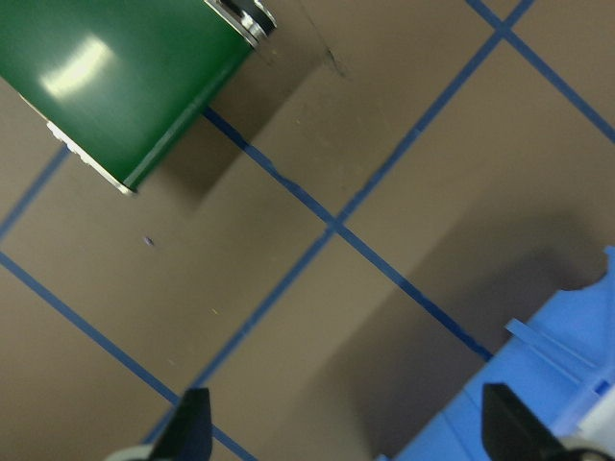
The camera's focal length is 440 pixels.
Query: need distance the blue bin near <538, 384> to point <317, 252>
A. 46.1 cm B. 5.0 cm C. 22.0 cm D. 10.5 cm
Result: C
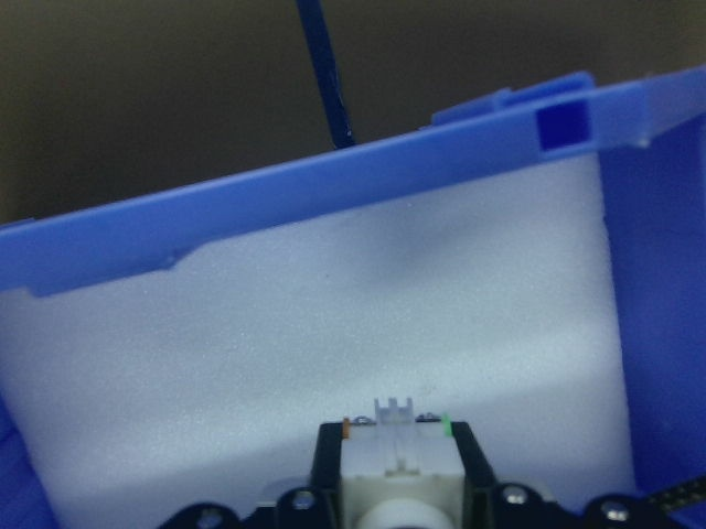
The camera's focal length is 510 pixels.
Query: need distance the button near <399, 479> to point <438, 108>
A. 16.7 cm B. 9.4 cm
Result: A
